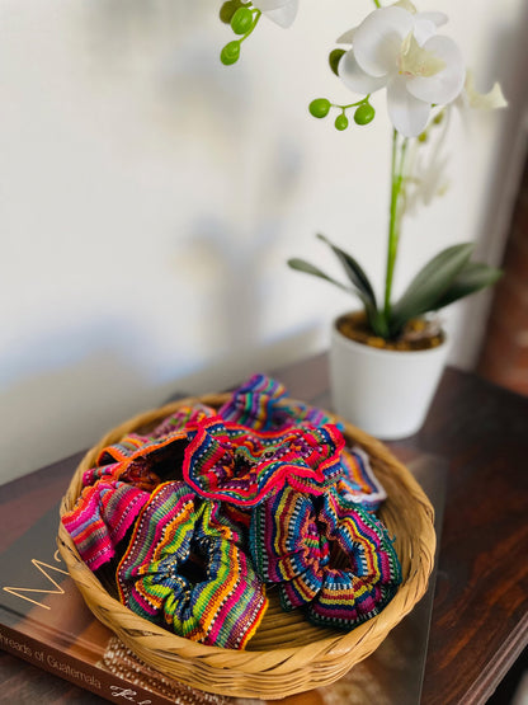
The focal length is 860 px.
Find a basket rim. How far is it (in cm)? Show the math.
Pixel: (250, 656)
Edges: (57, 544), (425, 584)
Size in the image = √((425 − 57)² + (584 − 544)²) = 370 px
Physical size ≈ 25.6 cm
Depth = focal length × physical size / size in the image = 860 × 25.6 / 370 = 59.5 cm
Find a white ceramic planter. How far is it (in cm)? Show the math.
Pixel: (383, 385)
Edges: (330, 374), (432, 396)
Size in the image = √((432 − 330)² + (396 − 374)²) = 104 px
Physical size ≈ 10.6 cm
Depth = focal length × physical size / size in the image = 860 × 10.6 / 104 = 87.7 cm
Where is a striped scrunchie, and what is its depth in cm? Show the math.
Pixel: (191, 570)
Edges: (145, 504), (243, 647)
Size in the image = √((243 − 145)² + (647 − 504)²) = 173 px
Physical size ≈ 12.4 cm
Depth = focal length × physical size / size in the image = 860 × 12.4 / 173 = 61.6 cm
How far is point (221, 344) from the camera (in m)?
0.980
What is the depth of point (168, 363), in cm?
92.8
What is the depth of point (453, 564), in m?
0.737
